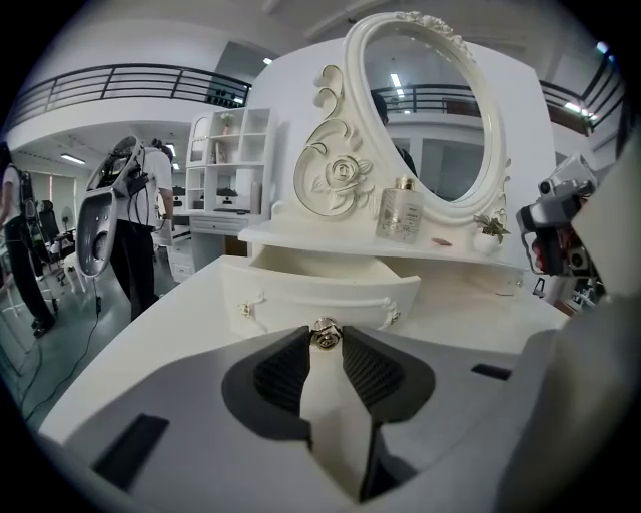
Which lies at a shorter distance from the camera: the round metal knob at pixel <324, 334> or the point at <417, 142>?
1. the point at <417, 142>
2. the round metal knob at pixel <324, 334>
2
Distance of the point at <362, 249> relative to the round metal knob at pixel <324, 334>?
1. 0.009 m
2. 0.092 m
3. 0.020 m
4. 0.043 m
2
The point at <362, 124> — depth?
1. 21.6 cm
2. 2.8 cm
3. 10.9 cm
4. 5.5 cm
1
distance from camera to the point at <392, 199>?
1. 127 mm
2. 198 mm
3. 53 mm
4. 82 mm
2
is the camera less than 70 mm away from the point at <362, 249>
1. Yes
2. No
2
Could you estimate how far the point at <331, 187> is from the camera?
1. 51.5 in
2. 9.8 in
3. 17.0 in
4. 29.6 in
2
